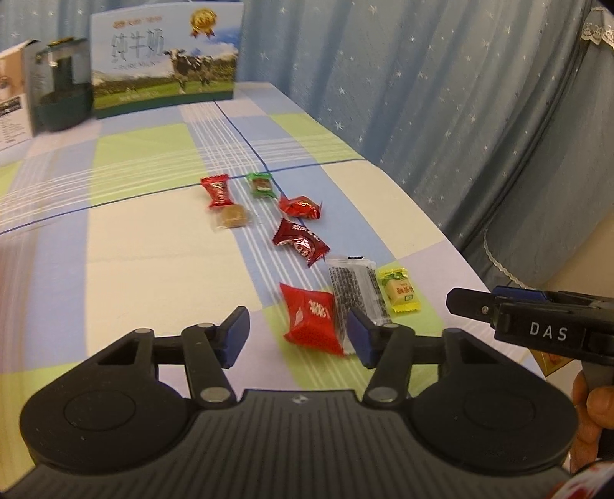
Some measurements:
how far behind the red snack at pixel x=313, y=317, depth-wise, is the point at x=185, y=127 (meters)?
0.208 m
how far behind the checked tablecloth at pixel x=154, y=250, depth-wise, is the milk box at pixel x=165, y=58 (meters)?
0.147 m
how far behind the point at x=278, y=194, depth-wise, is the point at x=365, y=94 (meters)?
0.406 m
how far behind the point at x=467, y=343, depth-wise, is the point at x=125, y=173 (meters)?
0.219 m
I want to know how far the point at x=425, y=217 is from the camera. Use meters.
0.350 m
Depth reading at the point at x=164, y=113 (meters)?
0.427 m
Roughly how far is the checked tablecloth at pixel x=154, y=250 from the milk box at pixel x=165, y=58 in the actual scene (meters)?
0.374 m
